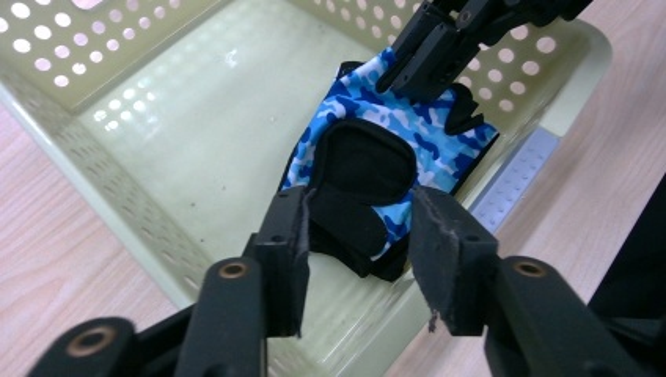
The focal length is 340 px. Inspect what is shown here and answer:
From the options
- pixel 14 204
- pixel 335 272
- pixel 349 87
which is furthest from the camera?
pixel 14 204

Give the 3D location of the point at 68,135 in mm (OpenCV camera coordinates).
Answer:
(-146, -29, 187)

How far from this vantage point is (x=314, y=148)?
18.3 cm

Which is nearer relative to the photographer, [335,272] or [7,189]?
[335,272]

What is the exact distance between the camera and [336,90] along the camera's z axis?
0.593 ft

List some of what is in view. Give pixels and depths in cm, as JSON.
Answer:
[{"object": "glove", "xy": [409, 134], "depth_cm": 18.3}]

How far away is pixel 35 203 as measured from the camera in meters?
0.235

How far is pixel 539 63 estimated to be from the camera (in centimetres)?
18.4

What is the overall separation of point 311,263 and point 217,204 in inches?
2.96

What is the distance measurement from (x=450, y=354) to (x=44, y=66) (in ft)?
1.044

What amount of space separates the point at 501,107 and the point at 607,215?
91mm

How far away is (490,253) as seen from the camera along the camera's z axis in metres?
0.070

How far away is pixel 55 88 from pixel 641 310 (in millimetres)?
479

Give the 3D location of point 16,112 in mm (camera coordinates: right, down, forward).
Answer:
(-152, -37, 163)

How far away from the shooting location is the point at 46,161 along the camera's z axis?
249 millimetres

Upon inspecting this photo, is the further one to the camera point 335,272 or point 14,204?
point 14,204

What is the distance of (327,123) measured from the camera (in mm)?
176

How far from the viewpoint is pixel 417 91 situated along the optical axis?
17.0cm
